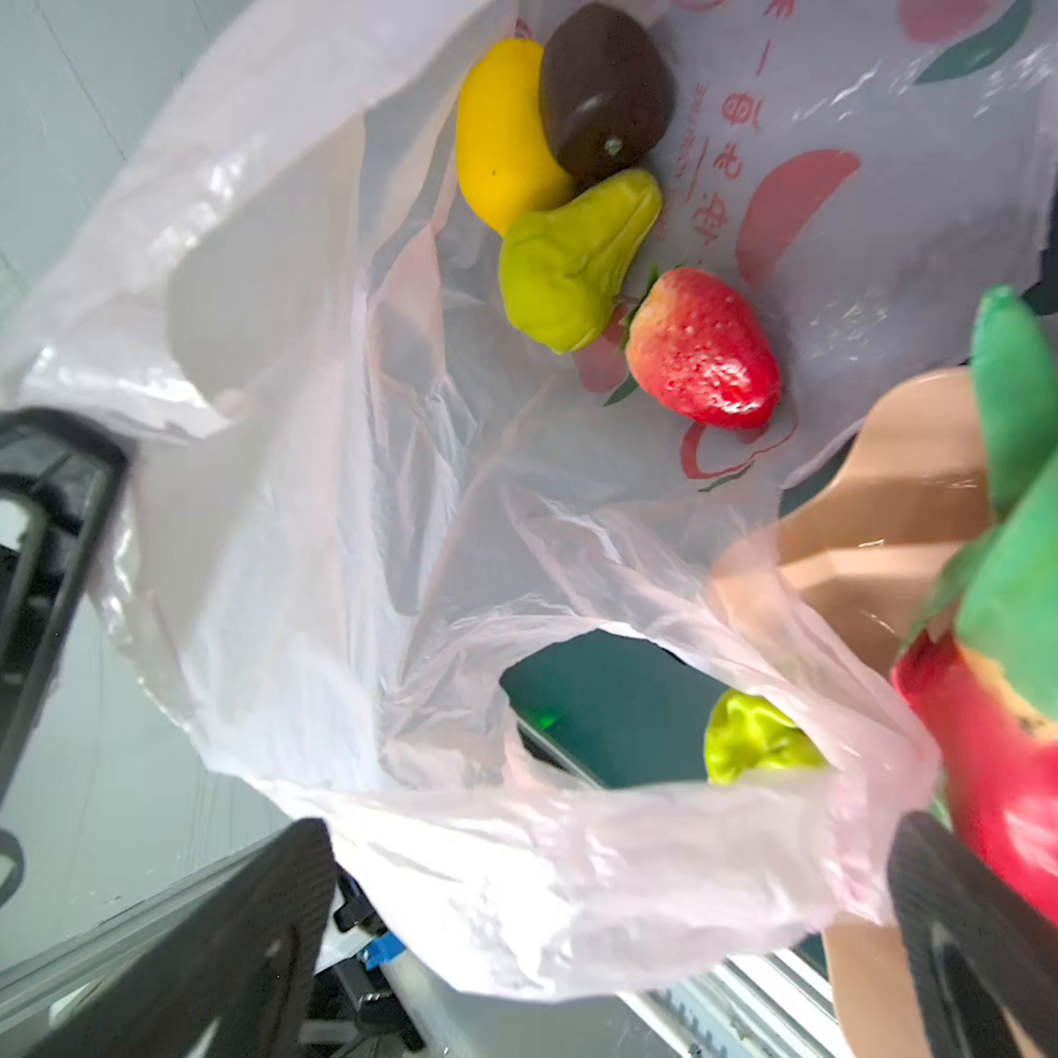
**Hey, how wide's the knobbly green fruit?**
5.9 centimeters

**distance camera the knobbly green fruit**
28.2 centimeters

